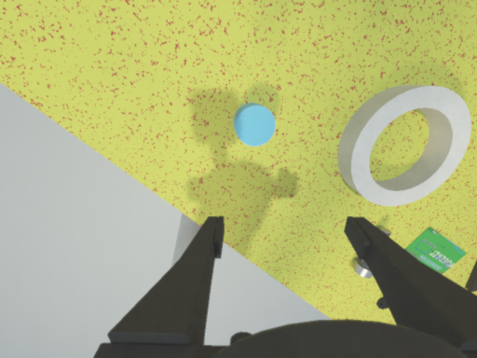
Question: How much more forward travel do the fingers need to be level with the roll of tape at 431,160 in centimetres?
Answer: About 13 cm

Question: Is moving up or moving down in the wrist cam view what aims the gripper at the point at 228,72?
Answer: Up

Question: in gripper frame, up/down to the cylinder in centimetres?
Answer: 2 cm up

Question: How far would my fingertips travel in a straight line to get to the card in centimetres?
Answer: About 30 cm

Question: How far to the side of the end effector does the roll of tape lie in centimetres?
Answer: 16 cm right

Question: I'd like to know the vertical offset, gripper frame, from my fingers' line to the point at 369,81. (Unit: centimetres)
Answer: 5 cm up

